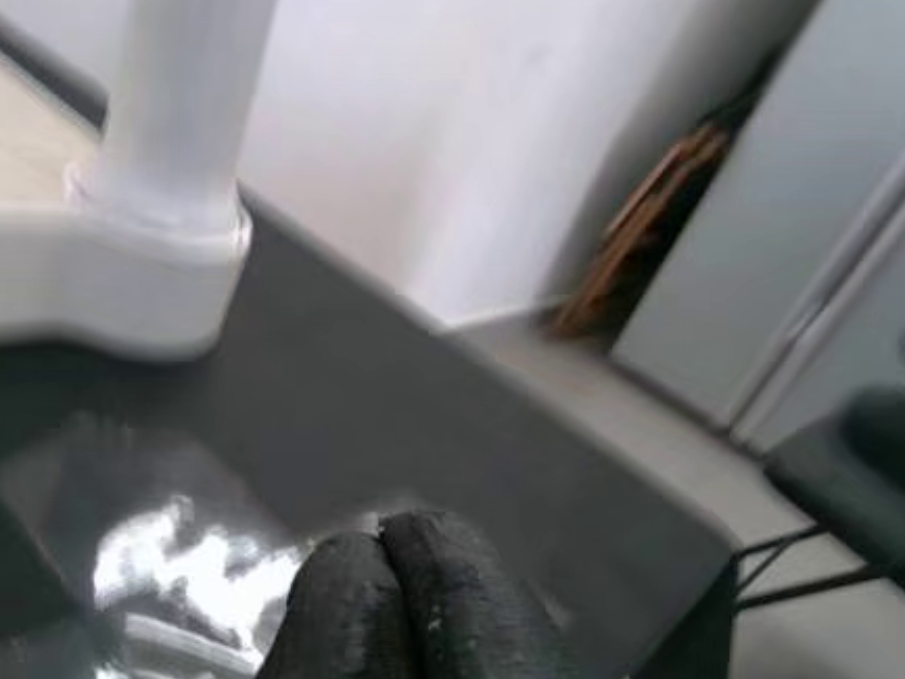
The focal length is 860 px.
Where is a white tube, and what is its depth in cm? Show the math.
Position in the image: (199, 13)
Edges: (118, 80), (250, 102)
Span in the image = sqrt((250 - 118)^2 + (102 - 80)^2) = 134 px
Physical span: about 4.6 cm
Distance from the camera = focal length * physical span / span in the image = 860 * 4.6 / 134 = 29.5 cm
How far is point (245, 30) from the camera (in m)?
0.28
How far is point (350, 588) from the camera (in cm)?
7.6
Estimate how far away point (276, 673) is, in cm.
7.0
